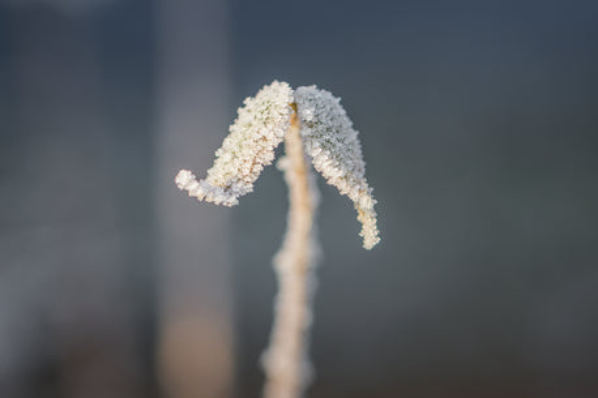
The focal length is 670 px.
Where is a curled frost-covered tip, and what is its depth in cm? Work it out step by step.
Position in the image: (337, 153)
Opposite edges: (307, 86), (377, 242)
Size in pixels = √((377 - 307)² + (242 - 86)²) = 171 px
True size ≈ 1.9 cm
Distance from the camera = focal length × true size / size in pixels = 670 × 1.9 / 171 = 7.4 cm
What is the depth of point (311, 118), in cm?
7.4
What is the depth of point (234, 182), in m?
0.071
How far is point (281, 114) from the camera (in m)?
0.073
